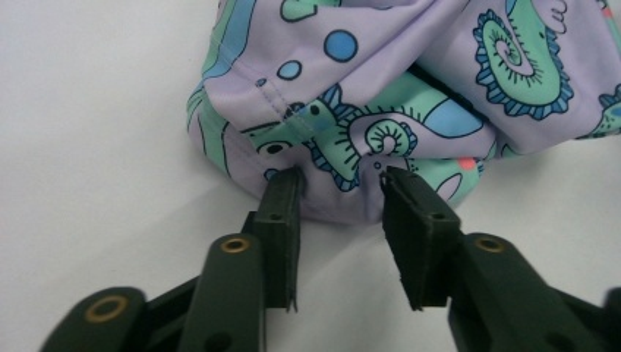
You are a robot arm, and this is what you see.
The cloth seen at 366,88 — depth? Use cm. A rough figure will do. 8 centimeters
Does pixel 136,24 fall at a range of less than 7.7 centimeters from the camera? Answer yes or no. no
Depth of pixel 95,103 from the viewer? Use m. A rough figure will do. 0.12 meters
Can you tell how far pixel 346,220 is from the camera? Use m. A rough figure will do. 0.11 meters
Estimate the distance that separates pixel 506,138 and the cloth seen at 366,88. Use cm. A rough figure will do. 6 centimeters
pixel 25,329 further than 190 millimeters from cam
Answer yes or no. no
